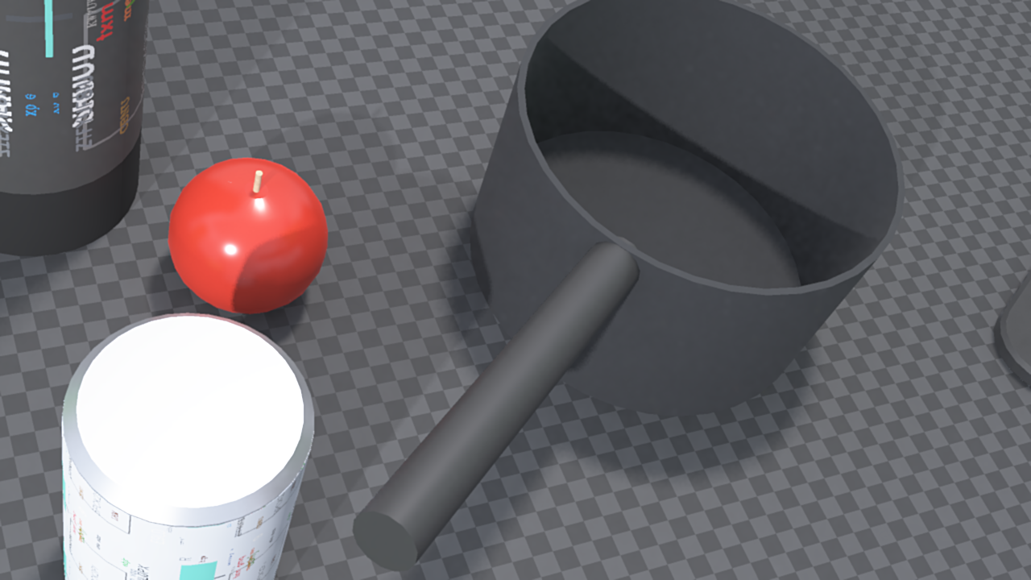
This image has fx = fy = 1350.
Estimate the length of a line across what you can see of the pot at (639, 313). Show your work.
True size ≈ 14.6 cm
Edges: (470, 251), (786, 367)
Size in the image = sqrt((786 - 470)^2 + (367 - 251)^2) = 337 px
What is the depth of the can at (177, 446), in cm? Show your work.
True size ≈ 7.1 cm
Edges: (62, 446), (310, 446)
Size in the image = 310 - 62 = 248 px
Depth = focal length * true size / size in the image = 1350 * 7.1 / 248 = 38.6 cm
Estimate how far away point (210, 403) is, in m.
0.405
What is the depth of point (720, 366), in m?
0.552
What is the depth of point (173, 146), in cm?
60.0
